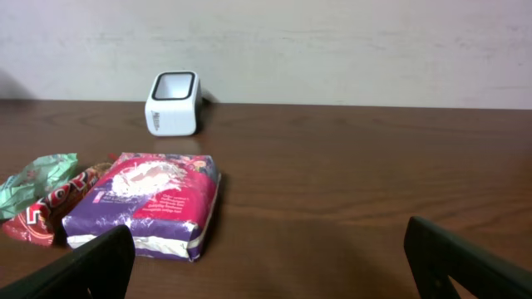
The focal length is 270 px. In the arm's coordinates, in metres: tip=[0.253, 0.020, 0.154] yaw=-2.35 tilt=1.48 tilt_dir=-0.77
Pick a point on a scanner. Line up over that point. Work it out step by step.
Scanner: pixel (173, 101)
Going straight down, the gripper lands: below the picture
Gap right in the picture ≈ -0.162 m
Gap up in the picture ≈ 0.379 m
Picture right, in the arm's axes = (cos(yaw), sin(yaw)) = (cos(-2.35), sin(-2.35)) = (-0.703, -0.711)
Picture up, in the arm's axes = (-sin(yaw), cos(yaw)) = (0.711, -0.703)
Move = gap right × picture right + gap up × picture up = -0.162 × (-0.703, -0.711) + 0.379 × (0.711, -0.703) = (0.383, -0.151) m
Goal = tip + move = (0.253, 0.020) + (0.383, -0.151) = (0.636, -0.131) m
Distance to move = √(0.383² + (-0.151)²) = 0.412 m
Lined up before the move (within 0.02 m)? 0.412 ≥ 0.02, so no
